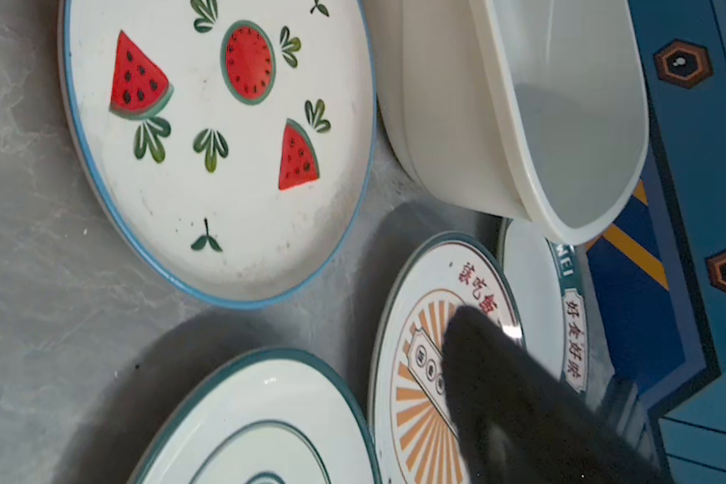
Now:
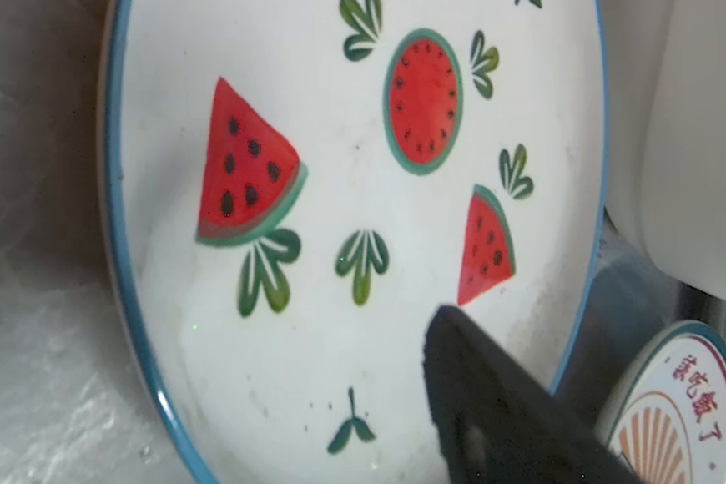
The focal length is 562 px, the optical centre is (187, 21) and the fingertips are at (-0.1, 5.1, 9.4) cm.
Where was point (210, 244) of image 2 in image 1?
[117, 115]
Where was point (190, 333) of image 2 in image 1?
[107, 156]
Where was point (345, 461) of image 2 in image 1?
[202, 256]
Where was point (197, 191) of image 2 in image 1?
[109, 86]
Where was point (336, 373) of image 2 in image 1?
[195, 207]
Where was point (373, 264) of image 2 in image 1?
[218, 150]
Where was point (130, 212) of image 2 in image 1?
[74, 85]
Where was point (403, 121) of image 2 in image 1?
[234, 71]
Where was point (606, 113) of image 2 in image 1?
[374, 85]
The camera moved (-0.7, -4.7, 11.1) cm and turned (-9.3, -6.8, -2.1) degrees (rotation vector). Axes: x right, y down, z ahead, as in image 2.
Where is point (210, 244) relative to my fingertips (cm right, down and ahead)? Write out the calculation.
Match in image 1: (117, 115)
Lens distortion: small
With the camera's turn undone = (117, 115) rotated by (9.3, 6.8, 2.1) degrees = (183, 21)
Shift in y = 21 − 244 = -223 px
Pixels from centre = 21 − 21 = 0 px
Depth = (focal length × move down − pixels from centre × move ahead) ÷ shift = (562 × (-4.7) − 0 × 11.1) ÷ (-223) = (-2641.4 − 0) ÷ (-223) = -2641.4 ÷ (-223) = 11.8 cm
Right of the camera ≈ 0.5 cm
Down from the camera ≈ 4.4 cm
From the fingertips = (right, down, depth) − fingertips = (0.5, 4.4, 11.8) − (-0.1, 5.1, 9.4) = (0.6, -0.7, 2.4) cm
Between the fingers? no
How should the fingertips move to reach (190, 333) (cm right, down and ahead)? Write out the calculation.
Match in image 1: (107, 156)
Lens distortion: small
With the camera's turn undone = (107, 156) rotated by (9.3, 6.8, 2.1) degrees = (172, 60)
Shift in y = 60 − 333 = -273 px
Pixels from centre = 60 − 21 = 39 px
Depth = (focal length × move down − pixels from centre × move ahead) ÷ shift = (562 × (-4.7) − 39 × 11.1) ÷ (-273) = (-2641.4 − 432.9) ÷ (-273) = -3074.3 ÷ (-273) = 11.3 cm
Right of the camera ≈ 0.1 cm
Down from the camera ≈ 5.9 cm
From the fingertips = (right, down, depth) − fingertips = (0.1, 5.9, 11.3) − (-0.1, 5.1, 9.4) = (0.2, 0.8, 1.9) cm
Between the fingers? maybe
